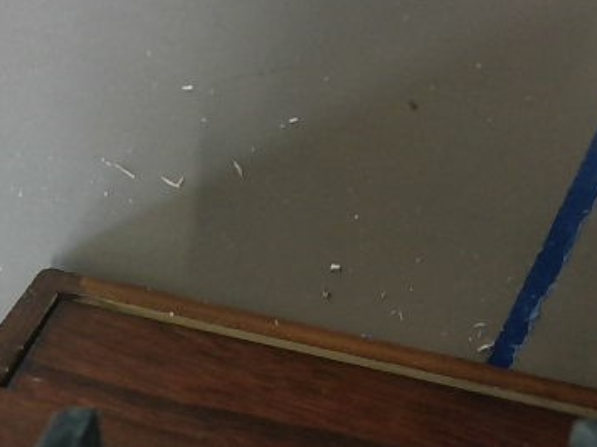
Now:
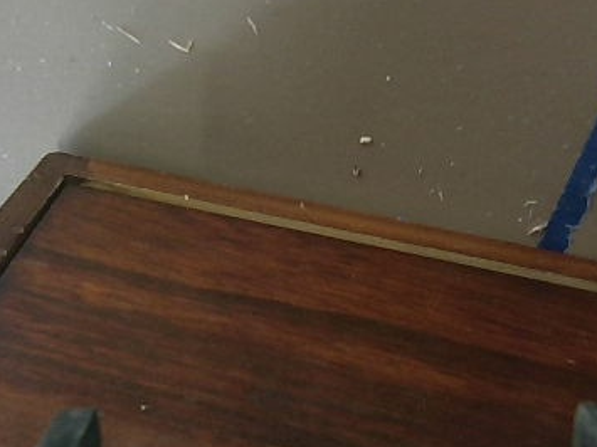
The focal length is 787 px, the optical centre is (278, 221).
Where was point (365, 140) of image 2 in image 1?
[335, 267]
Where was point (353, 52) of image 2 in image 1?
[327, 195]
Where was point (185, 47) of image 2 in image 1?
[176, 183]
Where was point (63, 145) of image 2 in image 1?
[56, 262]
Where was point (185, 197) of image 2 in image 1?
[170, 314]
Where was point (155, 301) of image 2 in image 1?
[146, 417]
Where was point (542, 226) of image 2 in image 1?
[490, 344]
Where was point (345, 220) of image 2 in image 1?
[315, 337]
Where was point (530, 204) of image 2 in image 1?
[479, 325]
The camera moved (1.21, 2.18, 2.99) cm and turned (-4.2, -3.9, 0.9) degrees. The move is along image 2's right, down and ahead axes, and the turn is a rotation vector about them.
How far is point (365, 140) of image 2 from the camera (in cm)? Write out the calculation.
Match in image 1: (335, 267)
Lens distortion: small
Corrected for the turn = (335, 267) rotated by (4.2, 3.9, -0.9) degrees = (389, 208)
Parallax in y = 208 - 140 = 68 px
Pixels from centre = 208 - 221 = -13 px
Depth = (focal length * move down - pixels from centre * move ahead) / parallax = (787 * 2.18 - (-13) * 2.99) / 68 = (1715.66 - (-38.87)) / 68 = 1754.53 / 68 = 25.8 cm
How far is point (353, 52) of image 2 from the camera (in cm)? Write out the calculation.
Match in image 1: (327, 195)
Lens distortion: small
Corrected for the turn = (327, 195) rotated by (4.2, 3.9, -0.9) degrees = (381, 135)
Parallax in y = 135 - 52 = 83 px
Pixels from centre = 135 - 221 = -86 px
Depth = (focal length * move down - pixels from centre * move ahead) / parallax = (787 * 2.18 - (-86) * 2.99) / 83 = (1715.66 - (-257.14)) / 83 = 1972.8 / 83 = 23.8 cm
